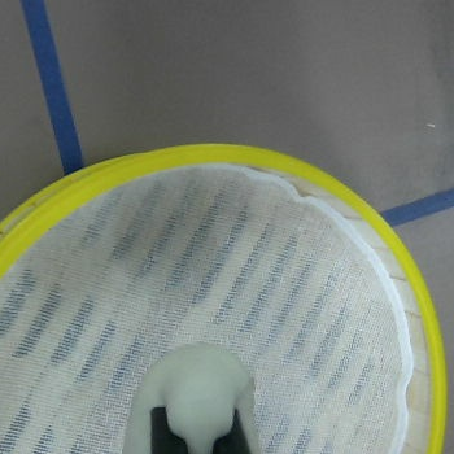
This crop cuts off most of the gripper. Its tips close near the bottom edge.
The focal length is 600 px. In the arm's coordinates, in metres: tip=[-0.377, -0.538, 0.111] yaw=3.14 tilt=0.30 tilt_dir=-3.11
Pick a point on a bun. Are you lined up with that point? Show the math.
Bun: pixel (203, 387)
Spot straight below the gripper: (120, 359)
Gap right in the picture ≈ 0.001 m
Gap up in the picture ≈ 0.017 m (measured parallel to the ground, though from here the point appears below the landing spot)
Picture right, in the arm's axes = (cos(yaw), sin(yaw)) = (cos(3.14), sin(3.14)) = (-1.000, 0.002)
Picture up, in the arm's axes = (-sin(yaw), cos(yaw)) = (-0.002, -1.000)
Move = gap right × picture right + gap up × picture up = 0.001 × (-1.000, 0.002) + 0.017 × (-0.002, -1.000) = (-0.001, -0.017) m
New position = tip + move = (-0.377, -0.538) + (-0.001, -0.017) = (-0.378, -0.555) m
Length of the move = √((-0.001)² + (-0.017)²) = 0.017 m
Lined up (within 0.02 m)? 0.017 < 0.02, so yes
